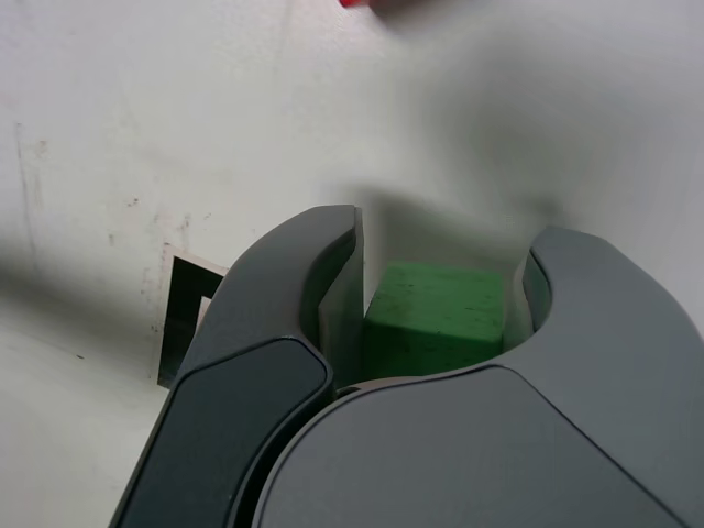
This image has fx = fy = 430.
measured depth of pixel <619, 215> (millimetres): 155
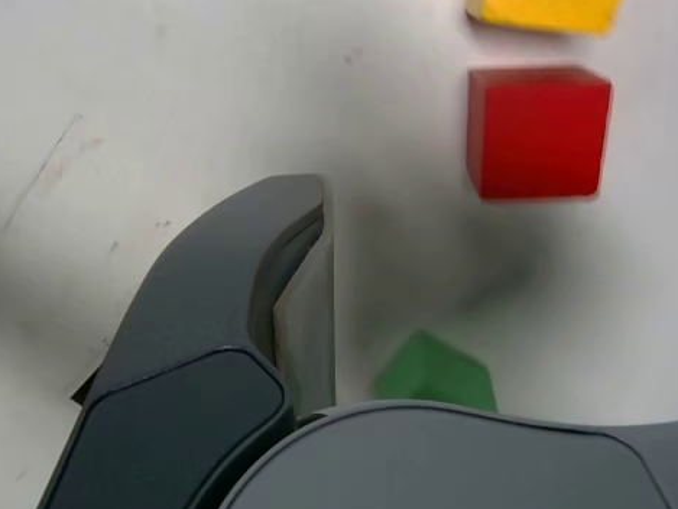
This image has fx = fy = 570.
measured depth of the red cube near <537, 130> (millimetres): 193
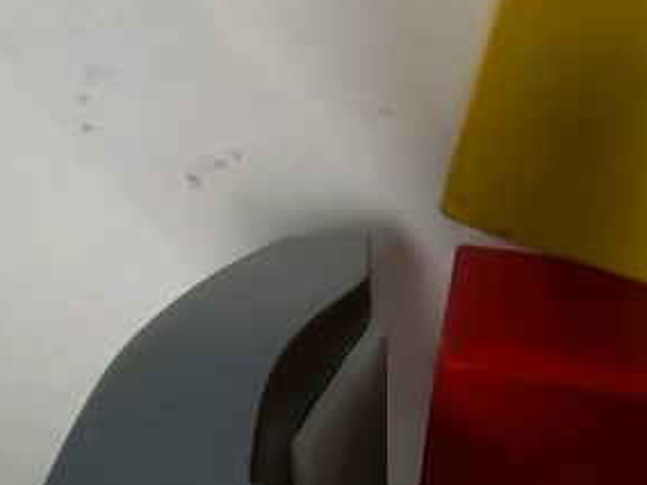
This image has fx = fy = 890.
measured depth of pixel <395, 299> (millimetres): 154
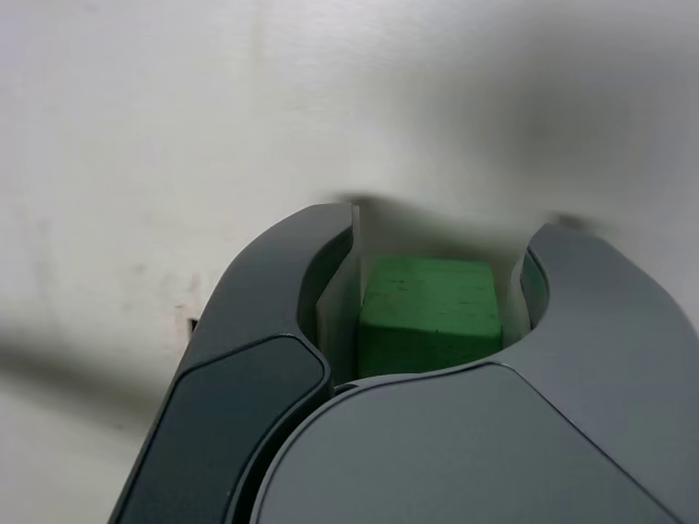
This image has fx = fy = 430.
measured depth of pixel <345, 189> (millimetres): 144
